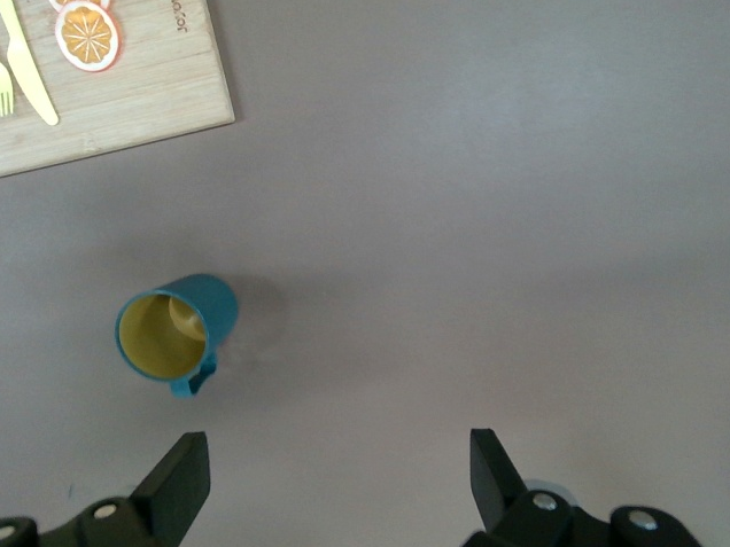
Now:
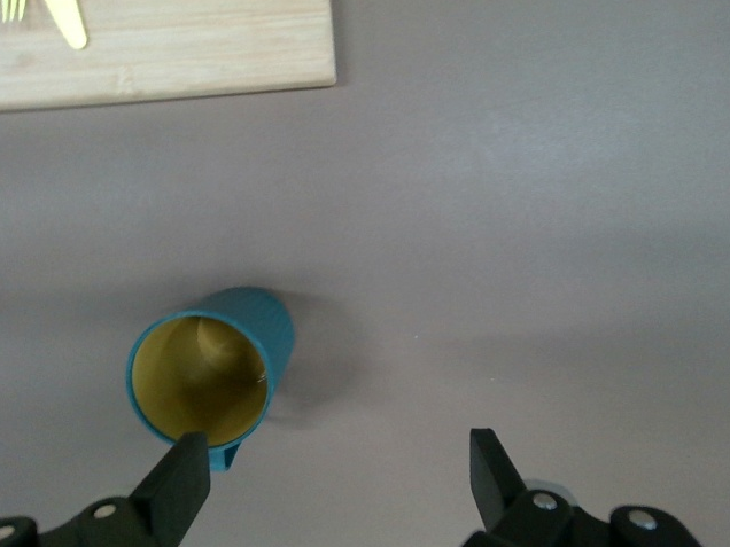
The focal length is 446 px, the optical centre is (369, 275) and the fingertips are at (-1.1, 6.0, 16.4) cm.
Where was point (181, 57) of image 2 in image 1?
[124, 120]
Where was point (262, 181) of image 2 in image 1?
[196, 197]
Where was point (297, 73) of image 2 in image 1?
[205, 119]
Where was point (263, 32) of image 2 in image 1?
[176, 94]
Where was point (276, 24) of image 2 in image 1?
[184, 87]
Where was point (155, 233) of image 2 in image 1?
[127, 243]
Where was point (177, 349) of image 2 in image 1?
[153, 317]
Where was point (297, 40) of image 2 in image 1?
[201, 96]
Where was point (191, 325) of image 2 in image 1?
[162, 301]
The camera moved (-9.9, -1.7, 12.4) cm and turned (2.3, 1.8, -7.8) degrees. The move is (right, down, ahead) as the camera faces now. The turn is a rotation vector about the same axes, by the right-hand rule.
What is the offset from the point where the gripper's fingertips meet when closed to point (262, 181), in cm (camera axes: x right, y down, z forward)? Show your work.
Match in image 1: (196, 197)
Lens distortion: small
Without the rotation = (196, 197) rotated by (-2.3, -1.8, 7.8) degrees = (192, 191)
Parallax in x = 192 - 262 = -70 px
Pixels from centre = 192 - 369 = -177 px
Depth = (focal length * move right - pixels from centre * move ahead) / parallax = (446 * (-9.9) - (-177) * 12.4) / (-70) = (-4415.4 - (-2194.8)) / (-70) = -2220.6 / (-70) = 31.7 cm
Right of the camera = (x - centre x) * depth / focal length = (262 - 369) * 31.7 / 446 = -7.6 cm
Down from the camera = (y - centre y) * depth / focal length = (181 - 275) * 31.7 / 446 = -6.7 cm
Offset = (right, down, depth) - fingertips = (-7.6, -6.7, 31.7) - (-1.1, 6.0, 16.4) = (-6.5, -12.7, 15.3) cm
Would the fingertips close on that exact spot? no
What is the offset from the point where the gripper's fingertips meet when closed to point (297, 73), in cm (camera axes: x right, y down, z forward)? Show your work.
Match in image 1: (205, 119)
Lens distortion: small
Without the rotation = (205, 119) rotated by (-2.3, -1.8, 7.8) degrees = (213, 116)
Parallax in x = 213 - 297 = -84 px
Pixels from centre = 213 - 369 = -156 px
Depth = (focal length * move right - pixels from centre * move ahead) / parallax = (446 * (-9.9) - (-156) * 12.4) / (-84) = (-4415.4 - (-1934.4)) / (-84) = -2481 / (-84) = 29.5 cm
Right of the camera = (x - centre x) * depth / focal length = (297 - 369) * 29.5 / 446 = -4.8 cm
Down from the camera = (y - centre y) * depth / focal length = (73 - 275) * 29.5 / 446 = -13.4 cm
Offset = (right, down, depth) - fingertips = (-4.8, -13.4, 29.5) - (-1.1, 6.0, 16.4) = (-3.7, -19.4, 13.1) cm
Would the fingertips close on that exact spot? no
